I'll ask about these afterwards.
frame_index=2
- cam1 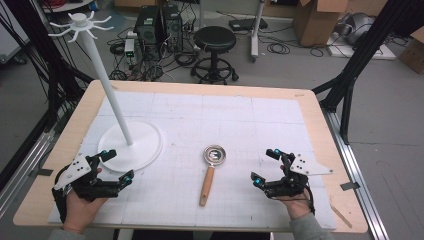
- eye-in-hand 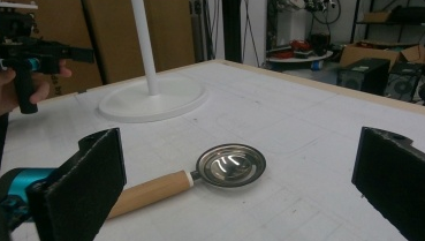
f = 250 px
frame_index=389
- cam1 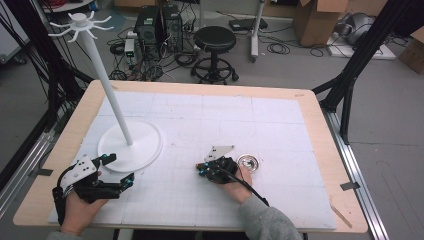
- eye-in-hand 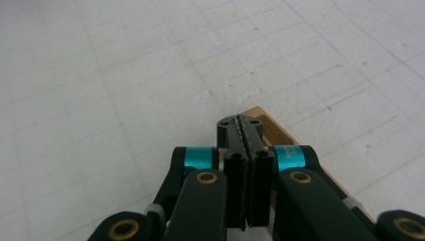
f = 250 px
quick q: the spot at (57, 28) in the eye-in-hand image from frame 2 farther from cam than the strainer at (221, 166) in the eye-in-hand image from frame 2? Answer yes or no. yes
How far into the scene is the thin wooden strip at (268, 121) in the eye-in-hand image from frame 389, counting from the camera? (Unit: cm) Roughly 10 cm.
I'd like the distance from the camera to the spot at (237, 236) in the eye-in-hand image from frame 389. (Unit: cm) Approximately 9 cm.
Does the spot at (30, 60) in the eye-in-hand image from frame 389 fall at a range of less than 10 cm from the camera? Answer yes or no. no
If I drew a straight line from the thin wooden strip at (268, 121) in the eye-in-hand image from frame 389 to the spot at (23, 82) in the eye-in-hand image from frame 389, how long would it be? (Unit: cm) Estimated: 13 cm.
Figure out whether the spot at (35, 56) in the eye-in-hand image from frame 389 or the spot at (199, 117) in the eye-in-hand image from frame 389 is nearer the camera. The spot at (199, 117) in the eye-in-hand image from frame 389, it seems.
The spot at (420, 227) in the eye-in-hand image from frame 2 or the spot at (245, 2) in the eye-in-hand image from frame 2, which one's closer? The spot at (420, 227) in the eye-in-hand image from frame 2 is closer to the camera.
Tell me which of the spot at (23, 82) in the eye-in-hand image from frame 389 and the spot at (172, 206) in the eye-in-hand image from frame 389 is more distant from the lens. Farther: the spot at (23, 82) in the eye-in-hand image from frame 389
